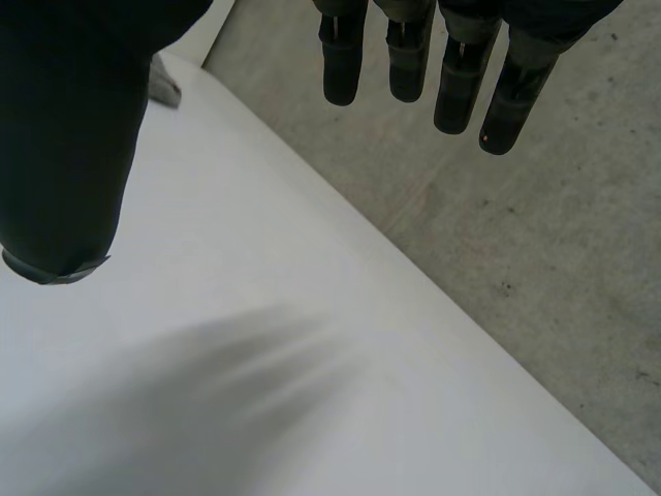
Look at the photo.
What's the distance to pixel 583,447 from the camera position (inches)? I'd say 19.9 in.
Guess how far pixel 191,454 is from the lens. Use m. 0.195 m from the camera.
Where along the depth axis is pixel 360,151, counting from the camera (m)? The camera is 0.739 m from pixel 360,151.
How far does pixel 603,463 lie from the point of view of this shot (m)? 0.511 m from the camera.
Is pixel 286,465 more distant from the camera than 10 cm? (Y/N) Y
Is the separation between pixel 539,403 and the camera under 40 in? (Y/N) Y
